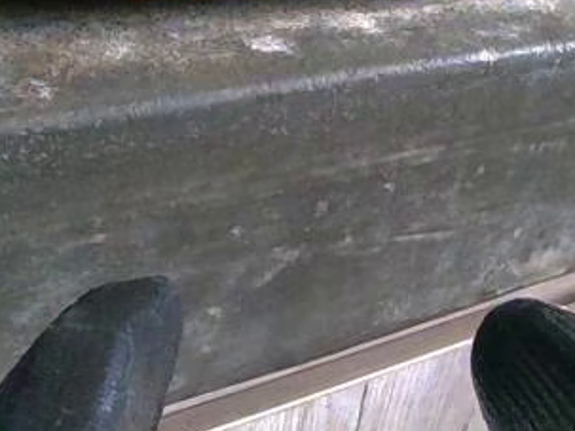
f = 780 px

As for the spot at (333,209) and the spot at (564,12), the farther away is the spot at (564,12).
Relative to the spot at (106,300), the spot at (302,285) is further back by 74mm.
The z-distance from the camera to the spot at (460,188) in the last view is 183mm.
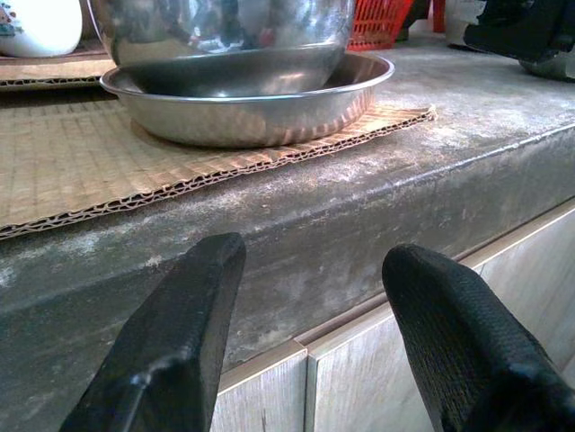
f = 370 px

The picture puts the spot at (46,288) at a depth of 111mm.
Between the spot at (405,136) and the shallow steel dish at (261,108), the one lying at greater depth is the spot at (405,136).
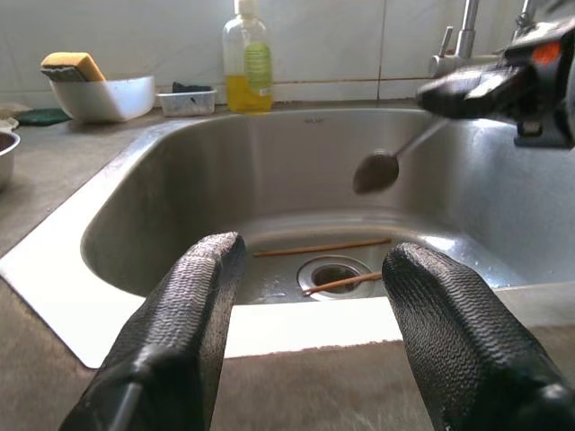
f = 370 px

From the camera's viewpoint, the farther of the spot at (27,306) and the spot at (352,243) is the spot at (352,243).
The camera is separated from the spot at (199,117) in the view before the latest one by 161mm.
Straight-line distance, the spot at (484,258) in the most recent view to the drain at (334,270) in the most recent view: 203mm.
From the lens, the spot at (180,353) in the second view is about 57mm away.
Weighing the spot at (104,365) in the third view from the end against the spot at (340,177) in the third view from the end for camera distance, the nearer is the spot at (104,365) in the third view from the end.
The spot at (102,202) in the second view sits 131mm from the camera.
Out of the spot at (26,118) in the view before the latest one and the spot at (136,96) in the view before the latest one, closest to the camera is the spot at (136,96) in the view before the latest one.
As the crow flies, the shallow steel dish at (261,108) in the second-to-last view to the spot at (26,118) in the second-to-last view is 170mm.
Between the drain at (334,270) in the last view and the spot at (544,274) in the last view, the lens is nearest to the spot at (544,274) in the last view.
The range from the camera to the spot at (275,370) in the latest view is 115mm.
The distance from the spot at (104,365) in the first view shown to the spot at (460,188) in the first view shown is 125mm.
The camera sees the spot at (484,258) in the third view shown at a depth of 490mm.
